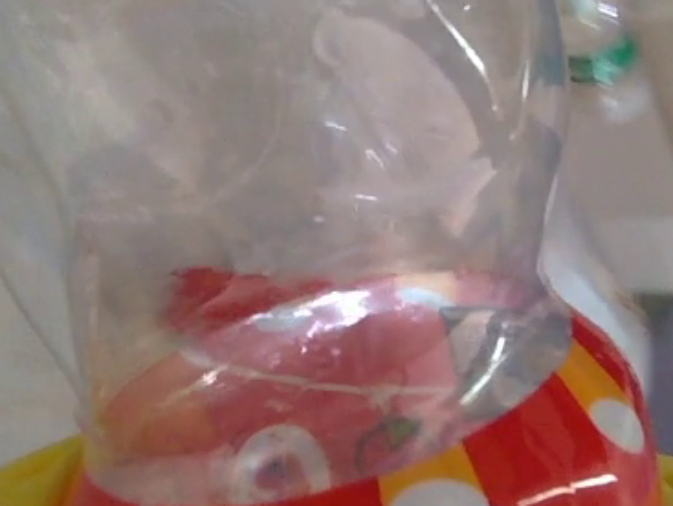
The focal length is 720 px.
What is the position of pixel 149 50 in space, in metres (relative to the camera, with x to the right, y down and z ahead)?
(-0.049, -0.053, 0.188)

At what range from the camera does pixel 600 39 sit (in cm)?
35.6

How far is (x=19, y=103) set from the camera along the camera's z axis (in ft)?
0.545

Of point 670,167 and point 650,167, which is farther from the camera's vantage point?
point 670,167

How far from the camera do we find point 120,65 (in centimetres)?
18.3

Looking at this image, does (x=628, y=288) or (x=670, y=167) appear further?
(x=670, y=167)

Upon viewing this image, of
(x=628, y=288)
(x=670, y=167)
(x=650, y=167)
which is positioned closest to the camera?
(x=628, y=288)

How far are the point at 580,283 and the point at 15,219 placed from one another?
0.185 metres

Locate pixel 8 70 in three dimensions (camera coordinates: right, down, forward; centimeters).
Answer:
(-7.4, -4.1, 16.3)

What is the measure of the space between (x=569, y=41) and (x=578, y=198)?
0.114m

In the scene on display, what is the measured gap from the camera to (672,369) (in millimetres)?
489

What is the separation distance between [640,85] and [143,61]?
0.298m

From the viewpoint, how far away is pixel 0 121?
0.164m

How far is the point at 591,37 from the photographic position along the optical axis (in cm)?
35.6

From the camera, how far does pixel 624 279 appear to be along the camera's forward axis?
0.516m

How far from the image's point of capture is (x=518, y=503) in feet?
0.200

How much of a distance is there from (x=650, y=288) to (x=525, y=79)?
0.290m
